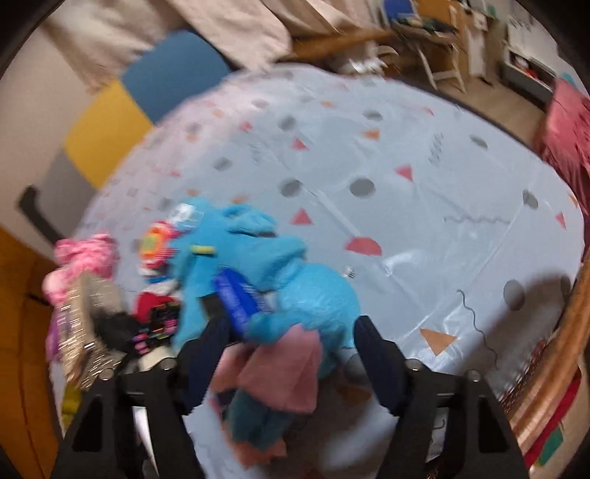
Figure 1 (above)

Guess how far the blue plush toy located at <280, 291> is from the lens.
Approximately 157 millimetres.
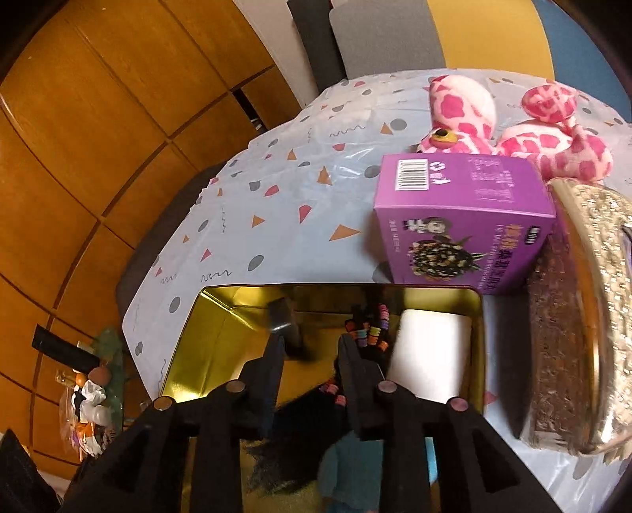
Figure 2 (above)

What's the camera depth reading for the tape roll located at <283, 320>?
Approximately 197 millimetres.
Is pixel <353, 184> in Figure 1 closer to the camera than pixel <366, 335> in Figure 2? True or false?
False.
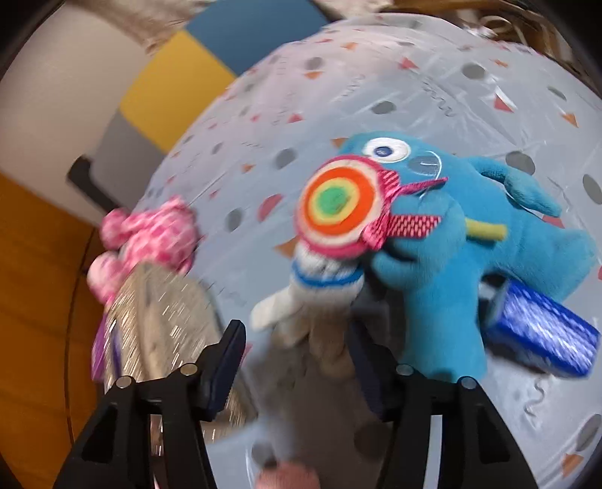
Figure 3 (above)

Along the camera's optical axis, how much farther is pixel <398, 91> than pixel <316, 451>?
Approximately 71 millimetres.
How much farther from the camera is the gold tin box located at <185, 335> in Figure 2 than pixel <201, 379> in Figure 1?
162 millimetres.
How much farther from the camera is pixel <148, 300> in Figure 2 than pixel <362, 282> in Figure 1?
221 millimetres.
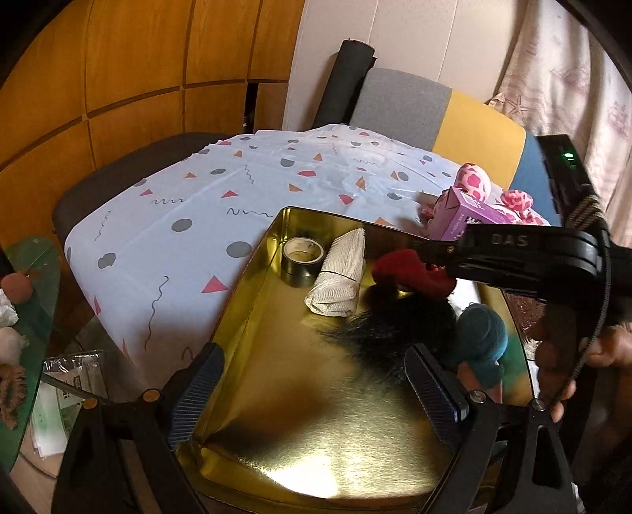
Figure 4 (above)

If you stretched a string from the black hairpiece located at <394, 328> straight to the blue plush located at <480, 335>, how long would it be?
Approximately 78 millimetres.
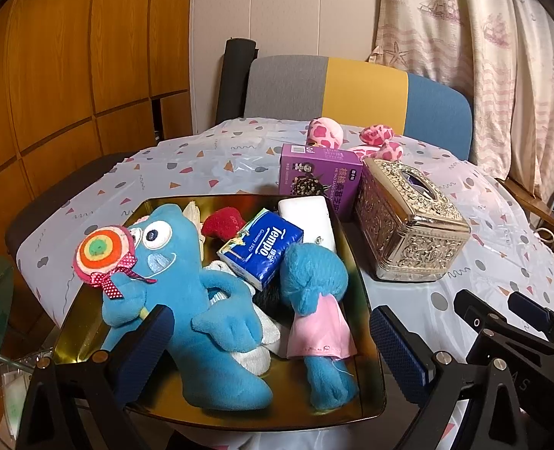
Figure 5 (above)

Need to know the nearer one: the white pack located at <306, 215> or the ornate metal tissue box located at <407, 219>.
The ornate metal tissue box.
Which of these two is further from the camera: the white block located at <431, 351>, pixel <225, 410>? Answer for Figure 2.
The white block located at <431, 351>.
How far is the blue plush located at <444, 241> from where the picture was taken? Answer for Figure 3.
Approximately 88 millimetres.
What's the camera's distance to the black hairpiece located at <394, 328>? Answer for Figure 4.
Approximately 200 millimetres.
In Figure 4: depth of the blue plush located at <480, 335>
Approximately 162 millimetres.
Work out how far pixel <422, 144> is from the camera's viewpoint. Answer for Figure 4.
Approximately 822 millimetres.
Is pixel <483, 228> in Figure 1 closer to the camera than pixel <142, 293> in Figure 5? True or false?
False.
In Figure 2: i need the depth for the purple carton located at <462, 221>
Approximately 118 millimetres.
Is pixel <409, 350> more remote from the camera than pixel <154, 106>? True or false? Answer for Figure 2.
False.
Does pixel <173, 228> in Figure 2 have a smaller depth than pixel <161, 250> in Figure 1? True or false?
False.
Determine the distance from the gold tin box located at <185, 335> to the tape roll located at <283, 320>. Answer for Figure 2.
Approximately 128 millimetres.
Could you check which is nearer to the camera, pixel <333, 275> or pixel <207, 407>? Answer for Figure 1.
Pixel <333, 275>.
